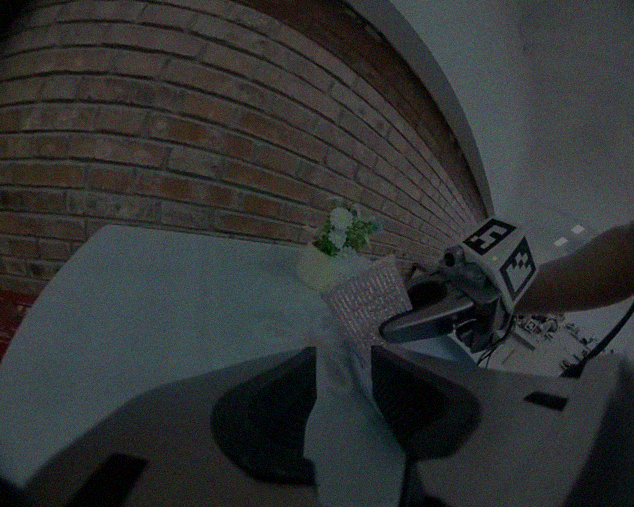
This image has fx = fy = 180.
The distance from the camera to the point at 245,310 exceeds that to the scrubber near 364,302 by 2.5 inches.
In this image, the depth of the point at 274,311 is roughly 10.5 inches.
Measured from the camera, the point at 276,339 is 8.6 inches away.
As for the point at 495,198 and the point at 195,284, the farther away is the point at 495,198.
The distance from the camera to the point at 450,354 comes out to 10.1 inches.
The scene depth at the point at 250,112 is 13.3 inches.
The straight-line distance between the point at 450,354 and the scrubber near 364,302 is 9.9 inches.
